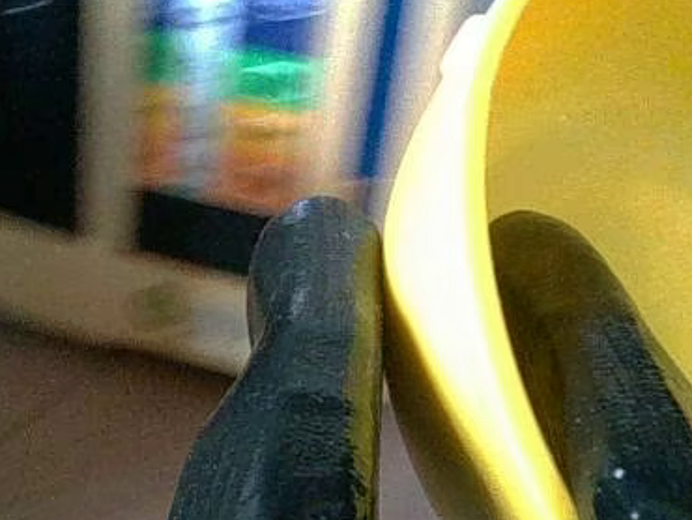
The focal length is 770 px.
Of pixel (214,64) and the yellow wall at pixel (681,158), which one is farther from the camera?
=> pixel (214,64)
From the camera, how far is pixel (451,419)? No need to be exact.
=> roughly 7 cm
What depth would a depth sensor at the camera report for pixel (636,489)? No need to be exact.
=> roughly 6 cm
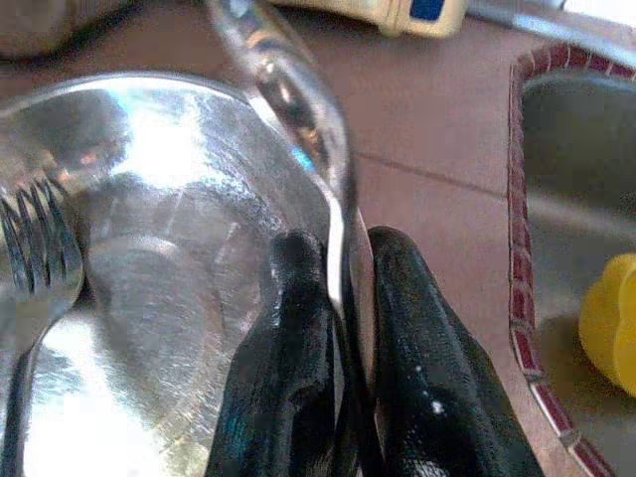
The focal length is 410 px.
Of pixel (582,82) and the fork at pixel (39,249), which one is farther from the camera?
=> pixel (582,82)
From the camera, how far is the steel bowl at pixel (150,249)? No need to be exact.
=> roughly 16 cm
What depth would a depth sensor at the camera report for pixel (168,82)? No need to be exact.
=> roughly 14 cm
